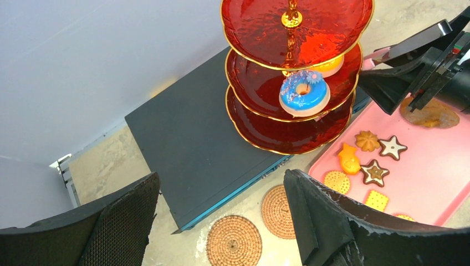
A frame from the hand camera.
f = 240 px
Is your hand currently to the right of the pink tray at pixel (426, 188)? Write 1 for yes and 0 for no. 0
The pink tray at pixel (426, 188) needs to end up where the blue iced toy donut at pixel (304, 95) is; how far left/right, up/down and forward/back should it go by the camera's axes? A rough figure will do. 249mm left; 149mm up; 102mm back
